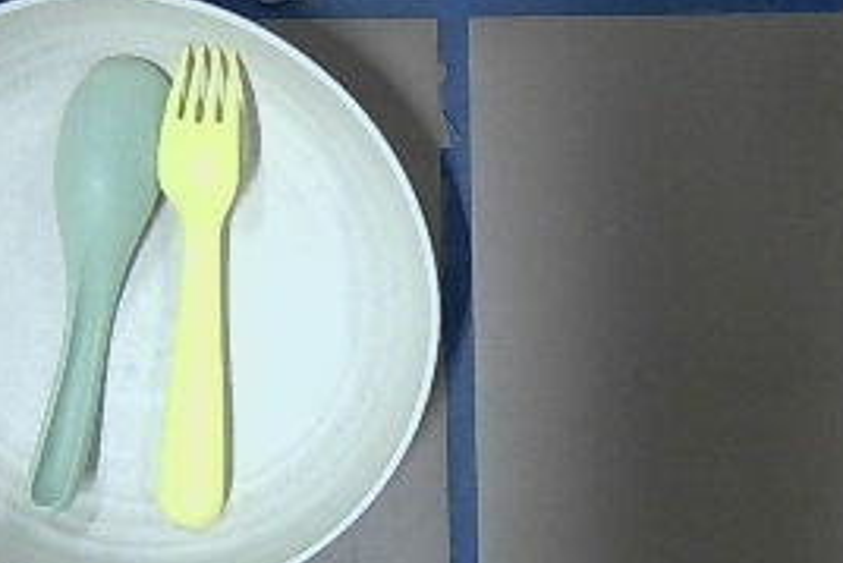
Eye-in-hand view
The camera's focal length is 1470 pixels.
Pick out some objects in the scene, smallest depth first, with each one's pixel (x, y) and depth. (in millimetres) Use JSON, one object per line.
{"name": "yellow fork", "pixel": [199, 143], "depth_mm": 461}
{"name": "green spoon", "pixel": [105, 171], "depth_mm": 465}

